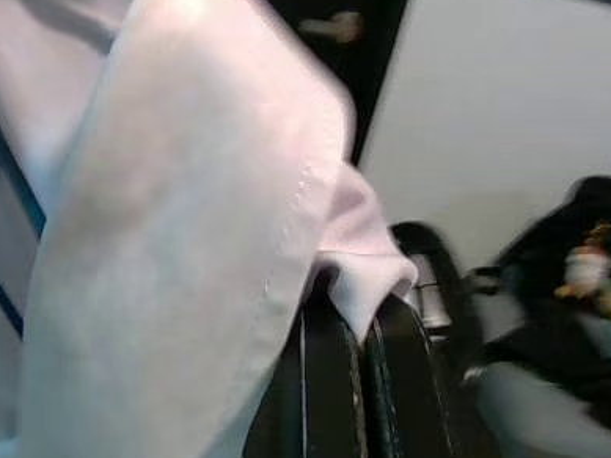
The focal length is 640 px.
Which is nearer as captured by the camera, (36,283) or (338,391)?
(338,391)

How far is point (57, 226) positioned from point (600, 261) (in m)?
1.195

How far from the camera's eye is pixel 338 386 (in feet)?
0.249

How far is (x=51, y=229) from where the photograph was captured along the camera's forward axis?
9.9cm

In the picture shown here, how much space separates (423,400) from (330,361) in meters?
0.012

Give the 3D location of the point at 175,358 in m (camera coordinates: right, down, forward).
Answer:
(-0.018, 0.018, 0.090)

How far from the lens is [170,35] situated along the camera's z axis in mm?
98

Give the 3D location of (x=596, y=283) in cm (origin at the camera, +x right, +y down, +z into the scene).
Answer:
(52.0, 9.6, 114.2)

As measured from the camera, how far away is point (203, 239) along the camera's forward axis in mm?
92

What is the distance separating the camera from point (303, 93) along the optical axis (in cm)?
9.6

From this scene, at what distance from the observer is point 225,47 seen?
0.098m

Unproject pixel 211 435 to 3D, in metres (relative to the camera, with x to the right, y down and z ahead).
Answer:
(-0.013, 0.028, 0.087)

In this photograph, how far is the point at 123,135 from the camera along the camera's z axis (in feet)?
0.318

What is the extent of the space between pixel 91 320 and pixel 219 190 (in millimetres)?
28

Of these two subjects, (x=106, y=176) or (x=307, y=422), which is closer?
(x=307, y=422)

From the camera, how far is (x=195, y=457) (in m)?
0.088

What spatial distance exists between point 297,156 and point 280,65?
0.70 inches

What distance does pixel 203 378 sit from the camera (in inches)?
3.48

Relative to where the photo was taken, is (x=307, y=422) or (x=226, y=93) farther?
(x=226, y=93)
